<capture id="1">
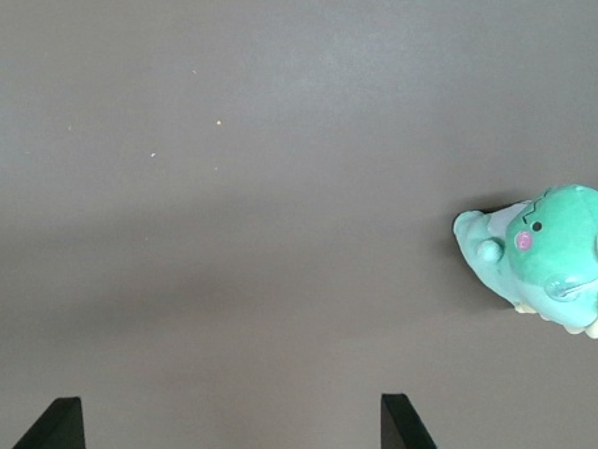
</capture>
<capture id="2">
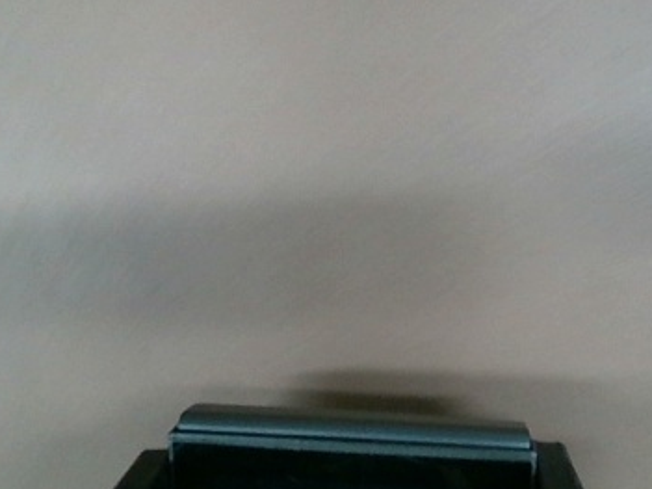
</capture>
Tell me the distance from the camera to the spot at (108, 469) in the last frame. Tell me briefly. Roughly 0.193 meters from the viewpoint.
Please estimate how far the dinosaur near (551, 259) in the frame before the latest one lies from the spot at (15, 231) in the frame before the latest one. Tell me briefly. Roughly 0.564 meters in a straight line.
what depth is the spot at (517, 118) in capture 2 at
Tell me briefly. Looks like 0.166 meters.
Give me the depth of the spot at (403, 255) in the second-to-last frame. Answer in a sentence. It's about 0.599 meters away.
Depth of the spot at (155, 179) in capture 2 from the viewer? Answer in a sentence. I'd say 0.183 meters.
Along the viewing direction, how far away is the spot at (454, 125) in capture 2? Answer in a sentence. The camera is 0.169 meters from the spot at (454, 125) in capture 2.
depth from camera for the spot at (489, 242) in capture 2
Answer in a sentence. It's about 0.171 meters away.
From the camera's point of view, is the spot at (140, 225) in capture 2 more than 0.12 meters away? yes
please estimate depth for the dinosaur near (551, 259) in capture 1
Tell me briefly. Around 0.443 meters.
